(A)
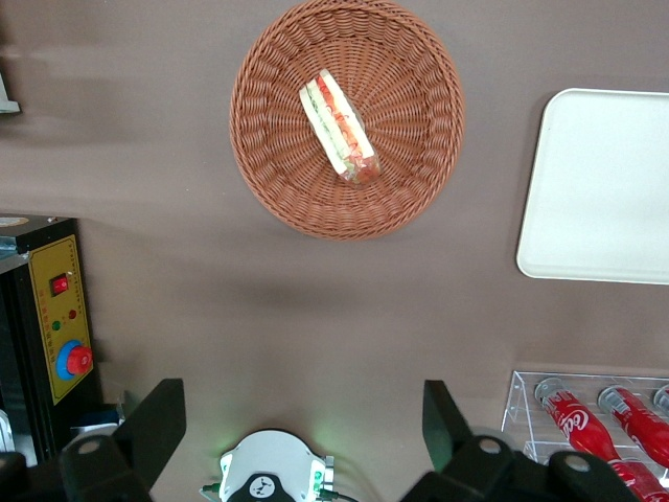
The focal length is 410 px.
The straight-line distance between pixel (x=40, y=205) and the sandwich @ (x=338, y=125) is 47.2 cm.
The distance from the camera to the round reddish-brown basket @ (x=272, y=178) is 55.5 cm.
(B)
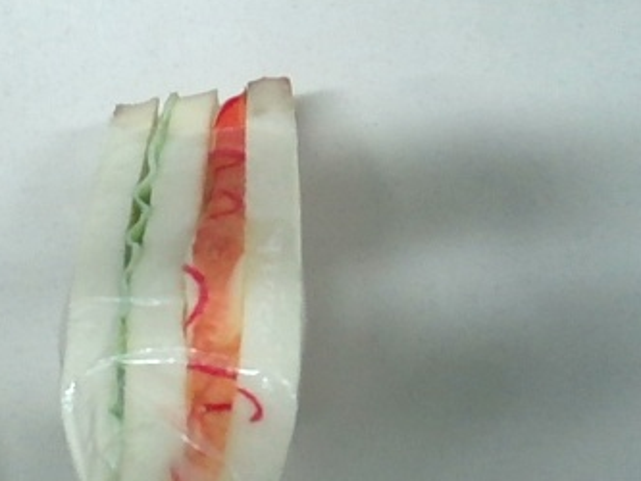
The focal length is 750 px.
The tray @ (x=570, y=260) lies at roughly 23.6 cm from the camera.
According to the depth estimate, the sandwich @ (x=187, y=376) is 14.1 cm from the camera.
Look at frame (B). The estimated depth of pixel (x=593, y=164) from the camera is 23.0 cm.
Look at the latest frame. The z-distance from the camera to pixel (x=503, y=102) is 22.4 cm.
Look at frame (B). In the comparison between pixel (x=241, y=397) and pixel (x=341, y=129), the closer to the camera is pixel (x=241, y=397).
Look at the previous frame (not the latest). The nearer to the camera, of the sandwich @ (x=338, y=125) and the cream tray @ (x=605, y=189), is the sandwich.
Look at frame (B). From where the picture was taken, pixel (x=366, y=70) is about 22.0 cm away.
